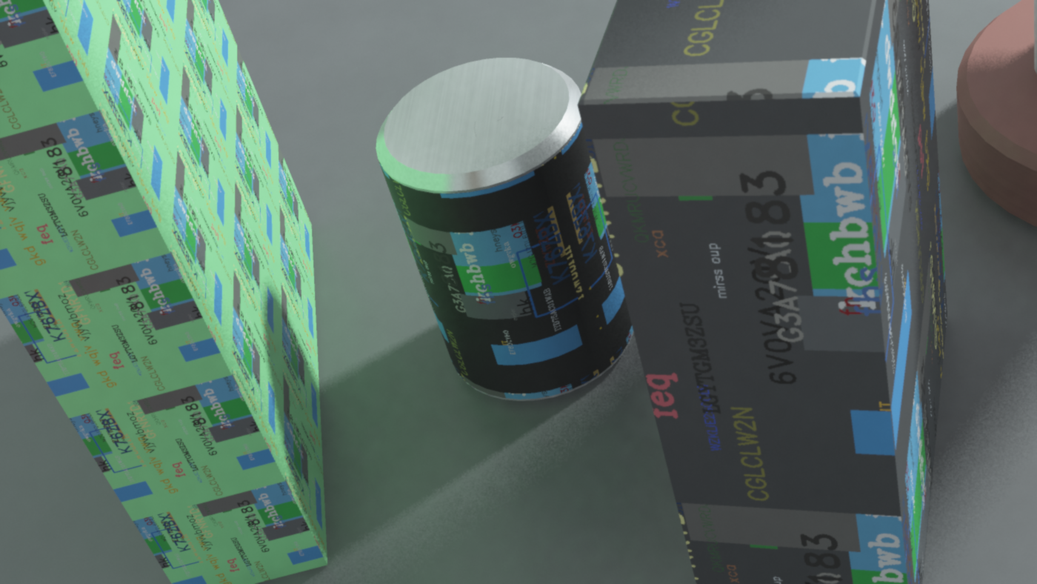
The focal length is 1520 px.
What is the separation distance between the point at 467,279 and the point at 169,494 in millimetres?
124

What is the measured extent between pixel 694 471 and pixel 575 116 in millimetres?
147

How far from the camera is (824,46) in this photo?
1.099 feet

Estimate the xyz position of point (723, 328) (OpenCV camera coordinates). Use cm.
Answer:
(5.1, 0.9, 37.9)

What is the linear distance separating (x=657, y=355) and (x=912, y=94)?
10.8 cm

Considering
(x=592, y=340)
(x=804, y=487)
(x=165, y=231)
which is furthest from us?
(x=592, y=340)

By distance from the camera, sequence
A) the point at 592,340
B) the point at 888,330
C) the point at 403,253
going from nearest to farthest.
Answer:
the point at 888,330 < the point at 592,340 < the point at 403,253

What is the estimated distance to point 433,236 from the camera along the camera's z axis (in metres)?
0.523

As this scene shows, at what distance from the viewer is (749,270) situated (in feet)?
1.192

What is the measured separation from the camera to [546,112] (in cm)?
51.7

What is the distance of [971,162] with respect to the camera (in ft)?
1.962

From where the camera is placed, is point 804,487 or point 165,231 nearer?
point 804,487

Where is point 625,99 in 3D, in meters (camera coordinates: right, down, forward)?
(0.024, -0.043, 0.338)

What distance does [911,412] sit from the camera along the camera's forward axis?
1.426 feet

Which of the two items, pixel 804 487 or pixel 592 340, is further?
pixel 592 340

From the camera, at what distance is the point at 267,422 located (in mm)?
504

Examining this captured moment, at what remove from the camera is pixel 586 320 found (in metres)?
0.551

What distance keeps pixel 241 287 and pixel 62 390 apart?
0.075 meters

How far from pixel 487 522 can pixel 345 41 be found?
34.9cm

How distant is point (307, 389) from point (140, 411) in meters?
0.110

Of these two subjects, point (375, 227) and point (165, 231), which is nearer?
point (165, 231)

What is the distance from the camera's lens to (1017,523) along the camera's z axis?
48.4 centimetres

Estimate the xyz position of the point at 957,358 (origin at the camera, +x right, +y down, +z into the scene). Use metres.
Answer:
(0.156, 0.024, 0.541)
